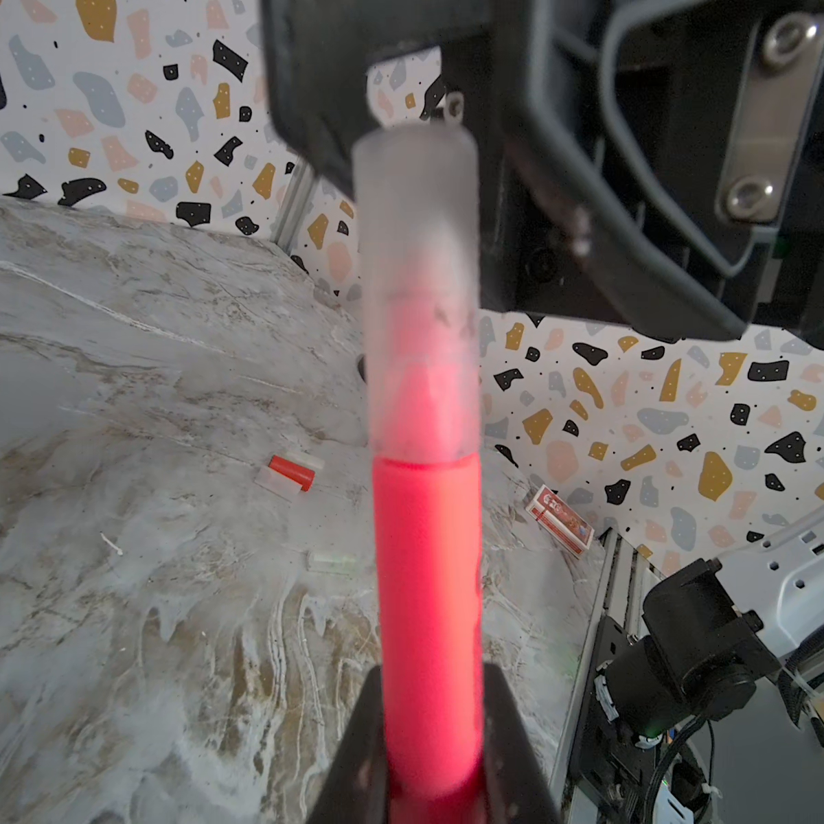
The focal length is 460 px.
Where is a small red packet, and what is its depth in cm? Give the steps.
Pixel: (553, 513)
Edges: (533, 495), (588, 546)
Size in pixels = √((588 − 533)² + (546 − 495)²) = 75 px
True size ≈ 9.1 cm
Depth = focal length × true size ÷ size in pixels = 460 × 9.1 ÷ 75 = 55.8 cm
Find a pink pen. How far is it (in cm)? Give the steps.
Pixel: (443, 551)
Edges: (373, 476), (480, 470)
Size in pixels = √((480 − 373)² + (476 − 470)²) = 107 px
True size ≈ 1.4 cm
Depth = focal length × true size ÷ size in pixels = 460 × 1.4 ÷ 107 = 6.0 cm
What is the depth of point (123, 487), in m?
0.31
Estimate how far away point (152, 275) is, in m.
0.51
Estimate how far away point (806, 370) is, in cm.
56.6
